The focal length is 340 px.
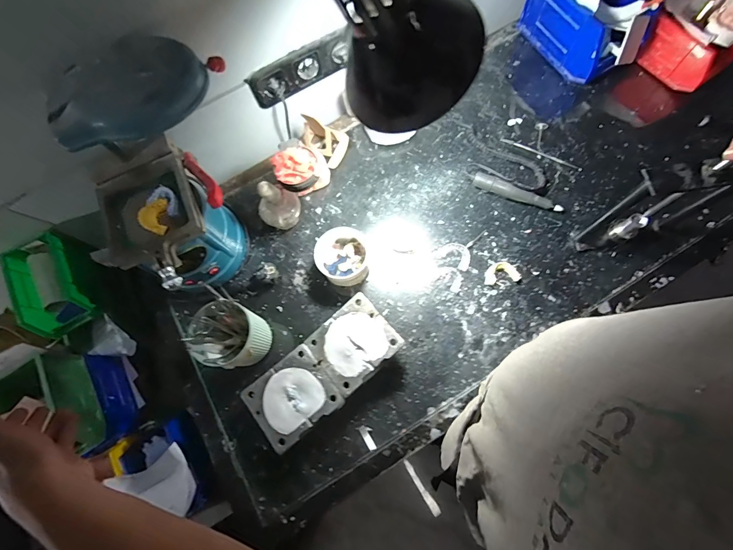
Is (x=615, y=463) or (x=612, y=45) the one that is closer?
(x=615, y=463)

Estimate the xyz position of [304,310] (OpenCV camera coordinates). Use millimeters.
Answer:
(-112, 64, 627)

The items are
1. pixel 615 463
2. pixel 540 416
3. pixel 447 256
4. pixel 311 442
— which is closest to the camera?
pixel 615 463

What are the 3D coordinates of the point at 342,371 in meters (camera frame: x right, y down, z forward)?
(-0.038, 0.153, 0.547)

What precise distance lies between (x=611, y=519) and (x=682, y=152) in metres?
0.754

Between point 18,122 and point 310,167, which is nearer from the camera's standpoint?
point 310,167

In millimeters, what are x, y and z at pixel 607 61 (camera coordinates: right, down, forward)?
(454, -403, 650)

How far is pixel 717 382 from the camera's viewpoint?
0.174 m

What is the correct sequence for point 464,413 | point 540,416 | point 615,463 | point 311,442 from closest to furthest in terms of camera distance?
point 615,463 → point 540,416 → point 464,413 → point 311,442

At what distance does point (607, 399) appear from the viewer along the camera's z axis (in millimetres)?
206

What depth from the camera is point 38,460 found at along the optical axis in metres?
0.305

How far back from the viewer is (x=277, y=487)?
1.791ft

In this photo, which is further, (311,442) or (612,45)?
(612,45)

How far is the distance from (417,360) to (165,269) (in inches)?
16.23

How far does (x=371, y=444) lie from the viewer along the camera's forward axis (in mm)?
552

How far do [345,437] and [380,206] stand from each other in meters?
0.419

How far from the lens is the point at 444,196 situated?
667mm

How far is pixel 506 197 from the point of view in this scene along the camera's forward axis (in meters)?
0.647

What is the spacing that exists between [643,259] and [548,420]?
51.9 cm

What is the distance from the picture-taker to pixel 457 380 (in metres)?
0.570

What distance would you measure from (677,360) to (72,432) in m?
0.595

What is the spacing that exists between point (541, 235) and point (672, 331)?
41.9 cm

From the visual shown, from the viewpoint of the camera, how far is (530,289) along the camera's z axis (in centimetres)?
60.2
